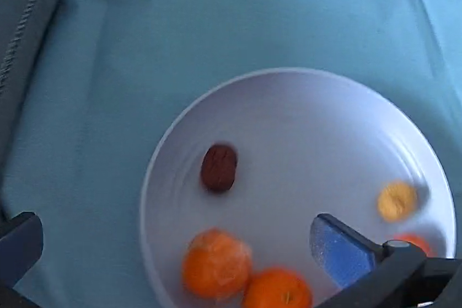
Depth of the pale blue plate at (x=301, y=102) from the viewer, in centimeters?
roughly 27.0 centimeters
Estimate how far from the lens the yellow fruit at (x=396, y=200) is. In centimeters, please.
roughly 22.7 centimeters
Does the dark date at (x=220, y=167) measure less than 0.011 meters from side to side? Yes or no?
no
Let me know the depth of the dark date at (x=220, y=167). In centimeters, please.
roughly 24.7 centimeters
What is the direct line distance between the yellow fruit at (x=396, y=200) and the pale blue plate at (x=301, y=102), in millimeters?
roughly 92 millimeters
